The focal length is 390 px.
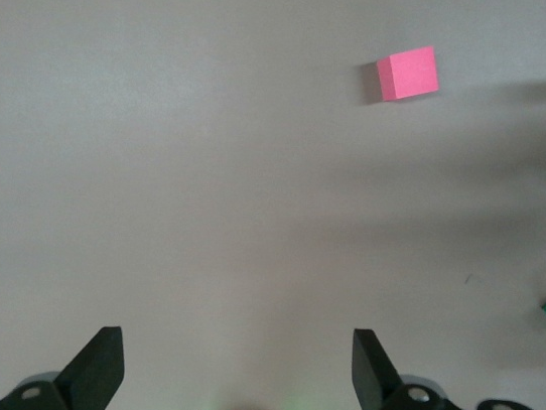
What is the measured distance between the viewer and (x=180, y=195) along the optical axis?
0.620 m

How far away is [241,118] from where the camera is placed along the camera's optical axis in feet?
1.958

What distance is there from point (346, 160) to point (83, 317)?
1.694ft

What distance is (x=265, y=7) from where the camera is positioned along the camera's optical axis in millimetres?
563

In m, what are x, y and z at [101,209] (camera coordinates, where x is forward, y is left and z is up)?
(0.621, 0.277, -0.007)

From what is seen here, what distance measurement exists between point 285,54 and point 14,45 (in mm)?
403

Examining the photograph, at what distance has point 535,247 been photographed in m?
0.654

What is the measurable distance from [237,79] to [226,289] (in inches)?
13.40

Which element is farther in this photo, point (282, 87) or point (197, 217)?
point (197, 217)

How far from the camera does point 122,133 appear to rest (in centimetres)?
59.6

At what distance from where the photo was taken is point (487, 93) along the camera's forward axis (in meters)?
0.598

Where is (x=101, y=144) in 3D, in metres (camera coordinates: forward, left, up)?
(0.599, 0.268, 0.094)

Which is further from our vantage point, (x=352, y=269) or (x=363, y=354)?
(x=352, y=269)

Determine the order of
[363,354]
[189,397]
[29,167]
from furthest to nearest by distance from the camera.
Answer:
[189,397], [29,167], [363,354]

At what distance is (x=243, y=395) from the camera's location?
0.702 metres

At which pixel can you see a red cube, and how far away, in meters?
[407, 73], 0.532 meters

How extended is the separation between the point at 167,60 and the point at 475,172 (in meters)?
0.508

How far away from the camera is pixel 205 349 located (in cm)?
68.0
